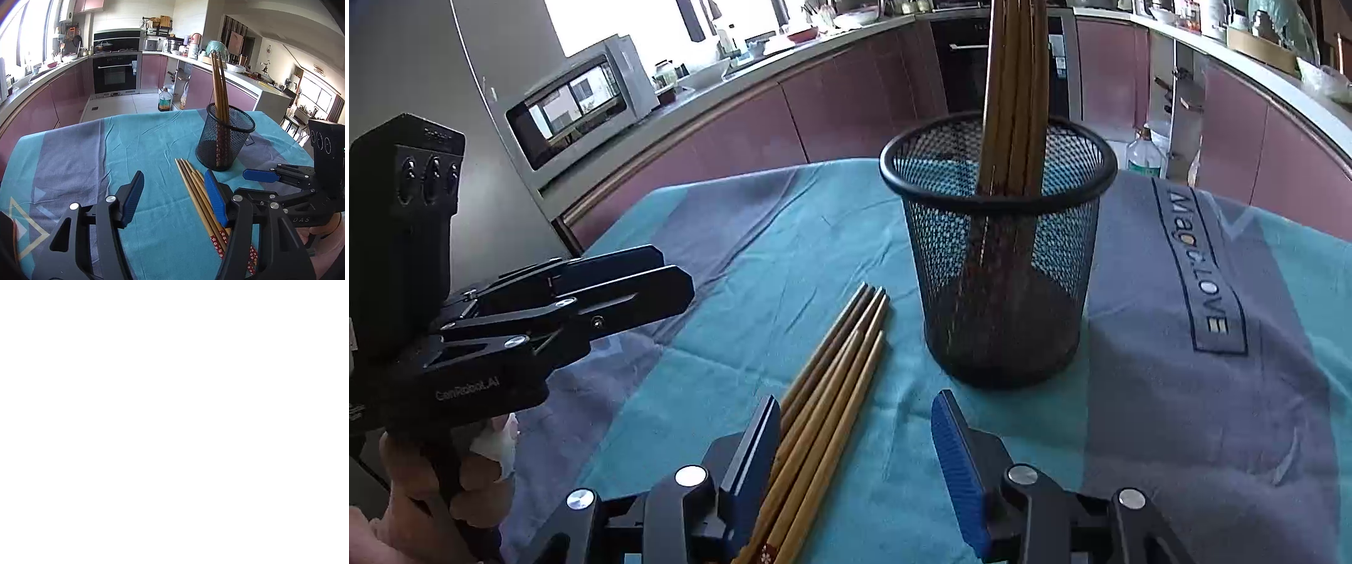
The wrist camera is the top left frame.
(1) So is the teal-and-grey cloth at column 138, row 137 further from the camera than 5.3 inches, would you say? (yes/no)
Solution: Yes.
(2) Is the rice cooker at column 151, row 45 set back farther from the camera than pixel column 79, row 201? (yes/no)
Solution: Yes.
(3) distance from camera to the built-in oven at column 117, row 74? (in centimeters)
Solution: 191.2
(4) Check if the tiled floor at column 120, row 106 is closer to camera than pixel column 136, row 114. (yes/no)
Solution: No.
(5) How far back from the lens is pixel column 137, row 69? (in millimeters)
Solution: 1999
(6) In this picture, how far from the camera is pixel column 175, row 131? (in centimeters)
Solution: 30.3
